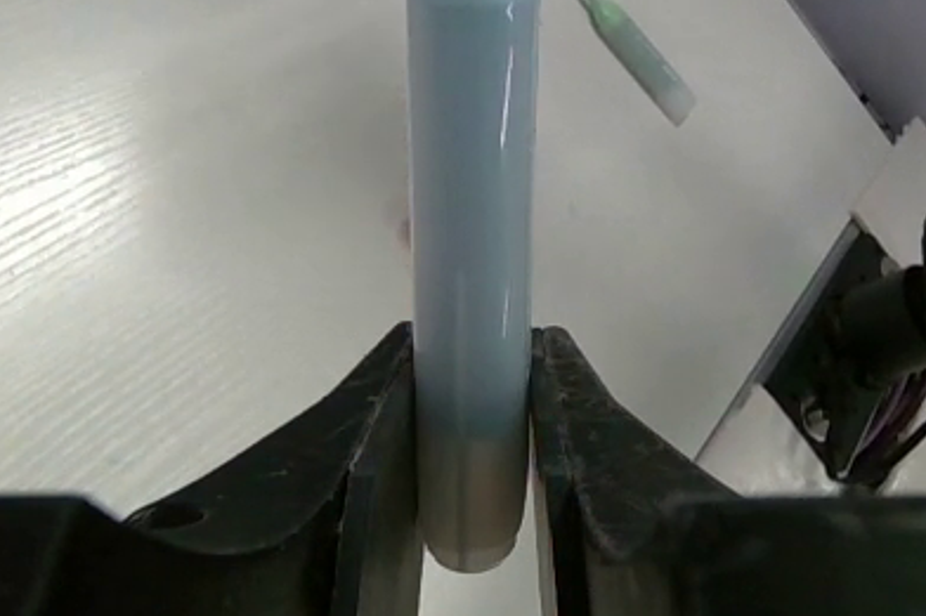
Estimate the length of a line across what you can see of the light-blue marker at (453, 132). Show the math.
Physical size ≈ 1.4 cm
Endpoints: (409, 132), (532, 132)
Size in the image = 532 - 409 = 123 px
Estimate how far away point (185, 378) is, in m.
0.346
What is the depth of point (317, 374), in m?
0.379
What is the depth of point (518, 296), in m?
0.111
